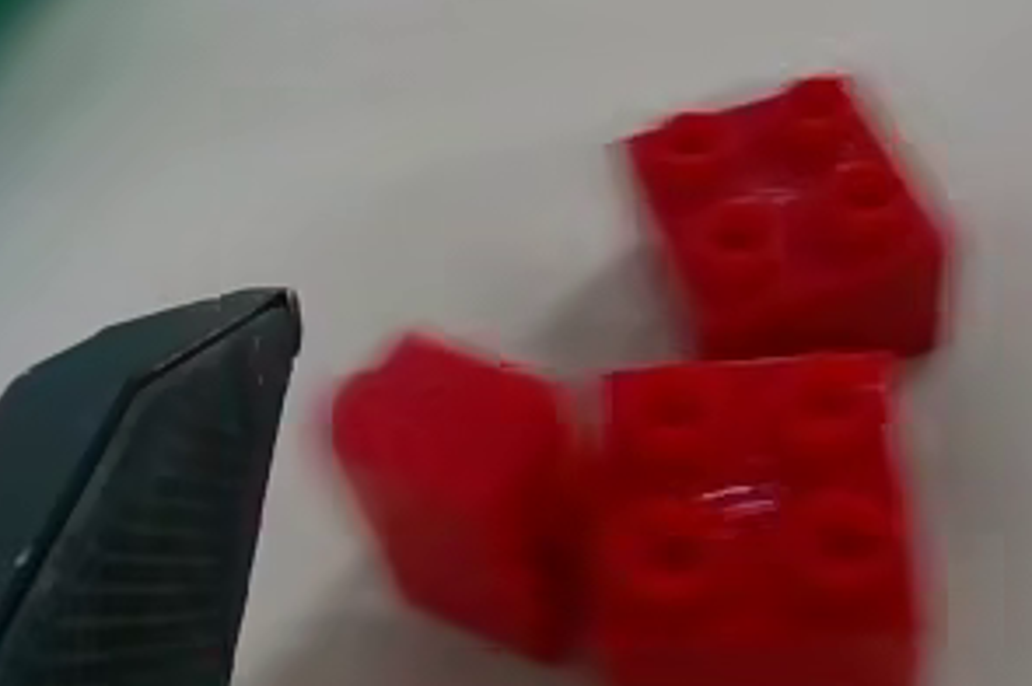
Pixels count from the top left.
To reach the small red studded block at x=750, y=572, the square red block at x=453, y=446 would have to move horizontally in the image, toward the right.
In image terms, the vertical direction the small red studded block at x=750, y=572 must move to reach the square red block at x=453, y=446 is up.
